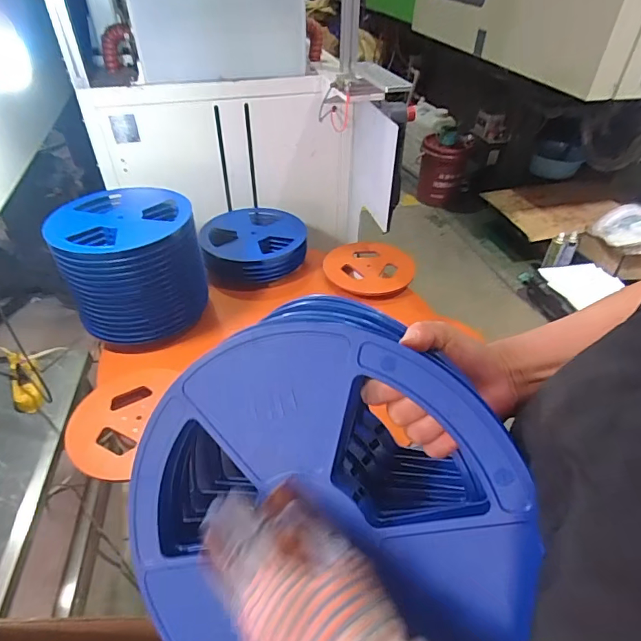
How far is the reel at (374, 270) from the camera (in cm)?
127.4
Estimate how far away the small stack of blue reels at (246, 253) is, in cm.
129.8
